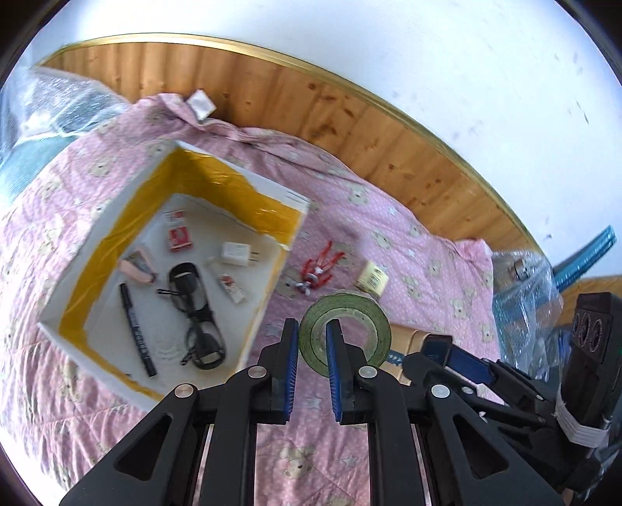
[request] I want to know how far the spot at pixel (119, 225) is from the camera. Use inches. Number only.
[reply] 9.3
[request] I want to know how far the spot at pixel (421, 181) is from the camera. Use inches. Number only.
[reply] 19.7
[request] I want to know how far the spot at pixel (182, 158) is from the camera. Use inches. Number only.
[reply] 11.7
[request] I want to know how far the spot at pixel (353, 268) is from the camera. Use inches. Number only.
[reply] 17.8
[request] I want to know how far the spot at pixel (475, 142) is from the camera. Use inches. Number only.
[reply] 14.9
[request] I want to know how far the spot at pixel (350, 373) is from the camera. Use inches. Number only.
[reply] 3.1
